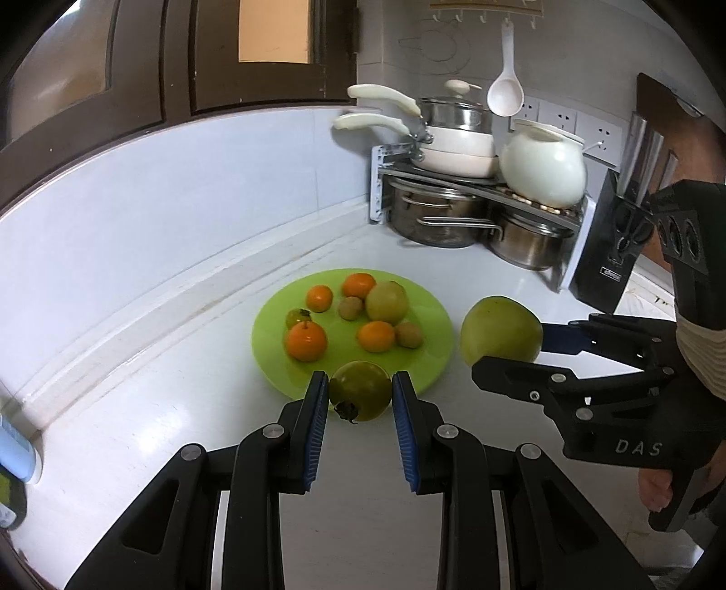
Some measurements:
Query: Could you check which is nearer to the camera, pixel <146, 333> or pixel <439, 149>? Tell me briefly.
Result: Between pixel <146, 333> and pixel <439, 149>, the lens is nearest to pixel <146, 333>.
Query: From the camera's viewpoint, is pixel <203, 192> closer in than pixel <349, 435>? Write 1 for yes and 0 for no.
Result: 0
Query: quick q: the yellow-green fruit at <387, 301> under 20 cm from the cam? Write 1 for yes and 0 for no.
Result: 0
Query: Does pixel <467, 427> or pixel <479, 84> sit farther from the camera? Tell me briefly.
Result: Depth comparison of pixel <467, 427> and pixel <479, 84>: the farther is pixel <479, 84>.
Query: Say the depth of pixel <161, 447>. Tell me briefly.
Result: The camera sees pixel <161, 447> at a depth of 18.9 cm.
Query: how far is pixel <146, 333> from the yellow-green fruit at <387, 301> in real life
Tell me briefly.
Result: Straight-line distance, the yellow-green fruit at <387, 301> to pixel <146, 333>: 30.6 cm.
